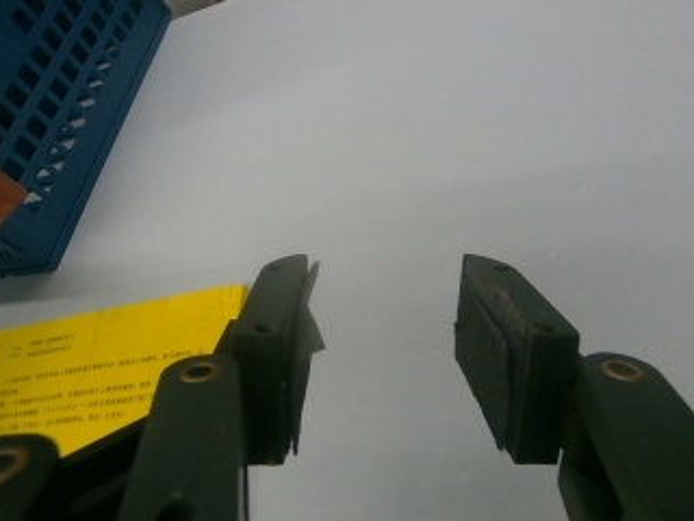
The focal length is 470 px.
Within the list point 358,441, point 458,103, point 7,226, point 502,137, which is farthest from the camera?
point 7,226

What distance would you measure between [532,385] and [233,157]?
0.24 metres

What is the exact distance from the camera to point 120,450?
65 millimetres

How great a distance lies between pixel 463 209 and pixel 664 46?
0.378 ft

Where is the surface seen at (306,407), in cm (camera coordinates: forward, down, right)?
(18.3, 5.7, -1.6)

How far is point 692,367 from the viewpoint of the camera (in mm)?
144

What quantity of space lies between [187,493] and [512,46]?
10.03 inches

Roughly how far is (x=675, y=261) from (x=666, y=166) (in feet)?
0.14

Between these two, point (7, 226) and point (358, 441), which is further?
point (7, 226)

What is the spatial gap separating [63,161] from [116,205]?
4.8cm

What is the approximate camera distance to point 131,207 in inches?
11.43

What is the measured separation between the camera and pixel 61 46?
308 mm

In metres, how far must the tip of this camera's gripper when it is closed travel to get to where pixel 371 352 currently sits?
0.08

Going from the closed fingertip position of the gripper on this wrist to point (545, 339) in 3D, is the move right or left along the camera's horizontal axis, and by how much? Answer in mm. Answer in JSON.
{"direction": "right", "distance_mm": 22}

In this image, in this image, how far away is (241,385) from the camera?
0.07 m

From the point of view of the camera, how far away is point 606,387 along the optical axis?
2.57 inches

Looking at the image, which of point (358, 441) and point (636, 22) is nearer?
point (358, 441)

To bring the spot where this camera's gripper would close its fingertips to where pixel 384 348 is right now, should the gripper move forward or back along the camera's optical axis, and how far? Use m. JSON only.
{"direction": "forward", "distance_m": 0.071}

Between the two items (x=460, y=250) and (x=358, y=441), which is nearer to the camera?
(x=358, y=441)

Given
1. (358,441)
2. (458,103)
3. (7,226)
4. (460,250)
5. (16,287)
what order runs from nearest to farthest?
(358,441), (460,250), (458,103), (7,226), (16,287)

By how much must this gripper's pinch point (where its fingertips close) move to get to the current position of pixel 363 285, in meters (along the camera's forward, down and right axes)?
(0.089, 0.004, -0.001)

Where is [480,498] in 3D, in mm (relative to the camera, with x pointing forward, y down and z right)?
(147, 74, 42)

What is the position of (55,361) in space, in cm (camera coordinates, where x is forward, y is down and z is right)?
(21.8, 4.7, -13.7)

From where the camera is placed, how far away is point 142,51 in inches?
14.73

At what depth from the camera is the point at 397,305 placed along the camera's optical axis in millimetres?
191

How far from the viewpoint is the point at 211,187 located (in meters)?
0.27

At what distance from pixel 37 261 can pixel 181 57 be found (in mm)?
189
